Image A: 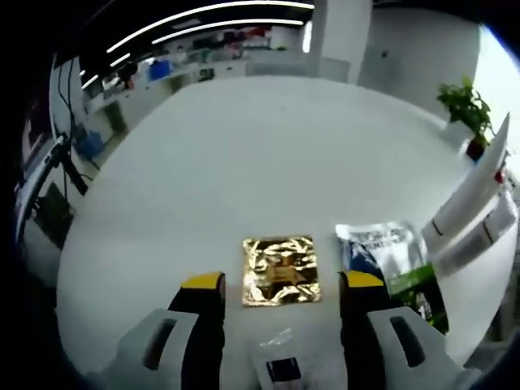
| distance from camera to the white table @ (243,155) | 242 millimetres. |
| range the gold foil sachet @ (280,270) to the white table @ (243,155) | 170 millimetres. |
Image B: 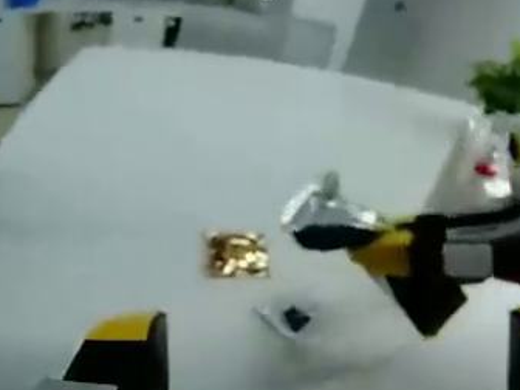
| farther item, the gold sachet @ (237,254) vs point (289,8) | Point (289,8). |
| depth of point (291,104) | 763 millimetres. |
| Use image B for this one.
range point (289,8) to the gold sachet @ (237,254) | 2651 millimetres. |
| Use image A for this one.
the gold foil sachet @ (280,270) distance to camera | 139 millimetres. |
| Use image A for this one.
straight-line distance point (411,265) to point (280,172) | 196 millimetres. |
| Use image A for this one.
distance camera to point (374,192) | 204 millimetres. |
